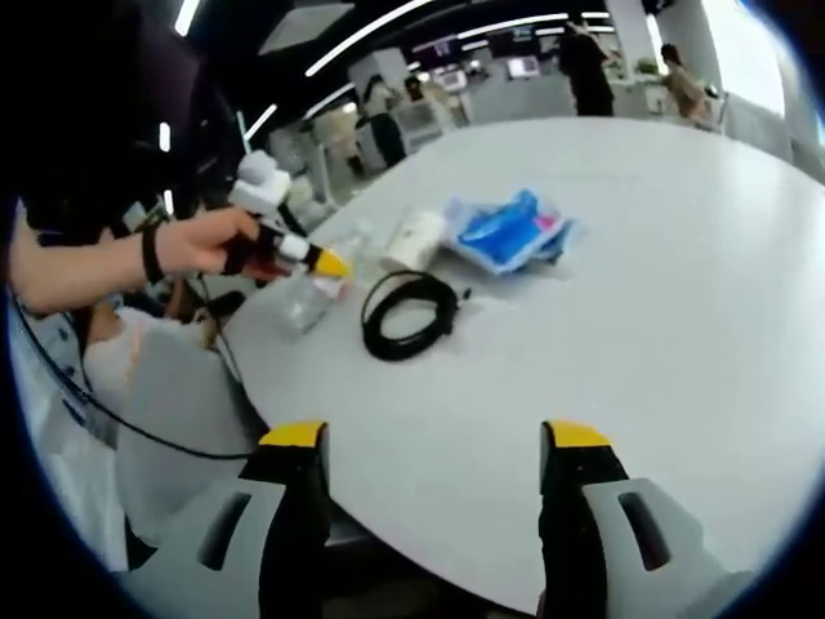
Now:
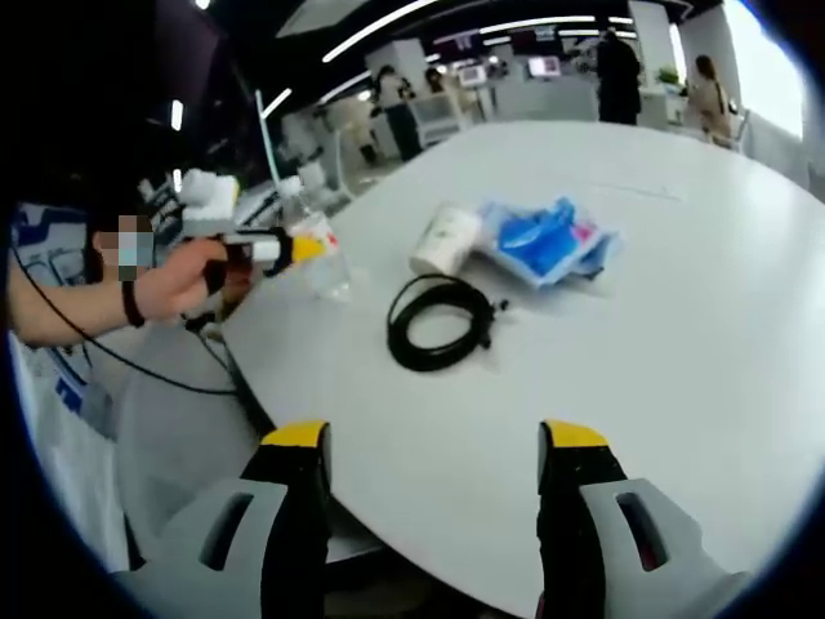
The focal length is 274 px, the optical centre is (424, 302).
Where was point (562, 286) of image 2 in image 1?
[524, 272]
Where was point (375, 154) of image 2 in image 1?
[362, 165]
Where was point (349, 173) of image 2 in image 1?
[337, 185]
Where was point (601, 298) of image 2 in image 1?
[563, 281]
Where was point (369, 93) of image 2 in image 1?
[354, 105]
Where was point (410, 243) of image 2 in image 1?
[382, 244]
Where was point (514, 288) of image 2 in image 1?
[478, 277]
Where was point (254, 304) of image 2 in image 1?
[249, 312]
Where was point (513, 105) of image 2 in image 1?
[495, 106]
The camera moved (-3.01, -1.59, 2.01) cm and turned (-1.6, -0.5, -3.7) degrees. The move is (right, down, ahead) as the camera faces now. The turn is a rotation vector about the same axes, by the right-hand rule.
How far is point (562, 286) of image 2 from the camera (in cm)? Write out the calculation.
In image 1: (524, 272)
Lens distortion: too large to triangulate
Estimated depth ~ 26.1 cm
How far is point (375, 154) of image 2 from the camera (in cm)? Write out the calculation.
In image 1: (362, 165)
Lens distortion: too large to triangulate
Estimated depth ~ 389.3 cm
